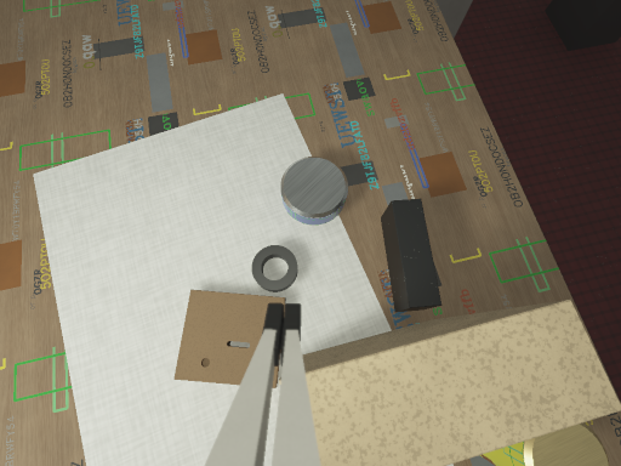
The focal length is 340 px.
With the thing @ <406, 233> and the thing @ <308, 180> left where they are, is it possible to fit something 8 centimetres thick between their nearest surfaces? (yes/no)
No.
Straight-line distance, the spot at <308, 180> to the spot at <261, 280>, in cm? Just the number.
14
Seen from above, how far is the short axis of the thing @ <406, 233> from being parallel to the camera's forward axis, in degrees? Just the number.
85
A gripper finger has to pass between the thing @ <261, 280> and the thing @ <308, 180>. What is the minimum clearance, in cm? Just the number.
4
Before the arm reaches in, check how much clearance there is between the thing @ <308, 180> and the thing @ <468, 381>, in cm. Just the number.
15
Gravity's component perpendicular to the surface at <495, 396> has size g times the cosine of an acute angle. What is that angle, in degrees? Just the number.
0
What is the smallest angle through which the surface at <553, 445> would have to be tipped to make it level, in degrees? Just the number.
0
